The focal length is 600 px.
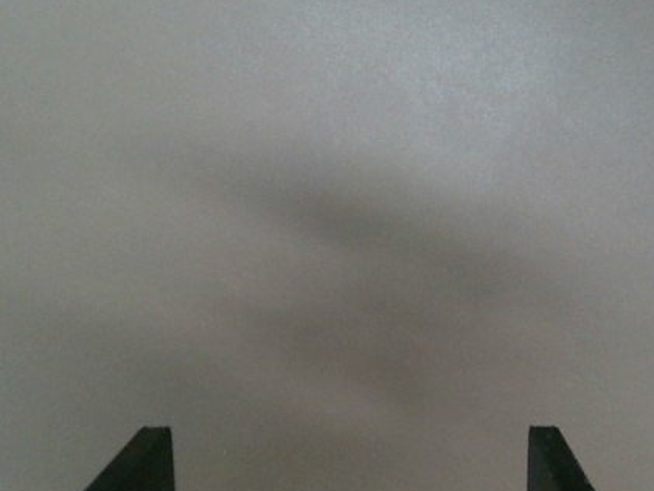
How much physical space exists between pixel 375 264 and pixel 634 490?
9.25 inches

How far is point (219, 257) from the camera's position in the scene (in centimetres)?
40.9

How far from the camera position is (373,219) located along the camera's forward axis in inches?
15.31

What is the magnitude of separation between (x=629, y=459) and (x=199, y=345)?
301 millimetres

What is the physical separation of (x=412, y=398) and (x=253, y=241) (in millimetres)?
149

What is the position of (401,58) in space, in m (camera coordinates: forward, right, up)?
(0.366, 0.047, 0.117)

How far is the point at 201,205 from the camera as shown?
40.4 cm

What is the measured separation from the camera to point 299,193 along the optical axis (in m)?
0.393

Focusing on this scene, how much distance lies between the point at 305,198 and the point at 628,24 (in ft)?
0.748

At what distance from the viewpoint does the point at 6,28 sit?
15.79 inches

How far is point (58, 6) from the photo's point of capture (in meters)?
0.393

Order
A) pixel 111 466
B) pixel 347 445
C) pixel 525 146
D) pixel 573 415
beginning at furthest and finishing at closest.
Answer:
pixel 347 445 → pixel 573 415 → pixel 525 146 → pixel 111 466

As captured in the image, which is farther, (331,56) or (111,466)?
(331,56)

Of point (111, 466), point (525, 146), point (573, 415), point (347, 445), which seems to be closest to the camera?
point (111, 466)

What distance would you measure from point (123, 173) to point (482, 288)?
0.810 ft

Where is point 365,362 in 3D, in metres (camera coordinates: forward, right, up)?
(0.408, 0.027, -0.078)

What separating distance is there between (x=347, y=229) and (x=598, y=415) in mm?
209

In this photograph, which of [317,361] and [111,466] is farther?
[317,361]

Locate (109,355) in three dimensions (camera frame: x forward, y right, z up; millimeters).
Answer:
(435, -148, -74)

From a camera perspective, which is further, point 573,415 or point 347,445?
point 347,445

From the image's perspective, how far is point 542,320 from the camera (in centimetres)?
38.5

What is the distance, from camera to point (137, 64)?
0.392 meters

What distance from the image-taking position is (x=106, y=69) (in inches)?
15.60
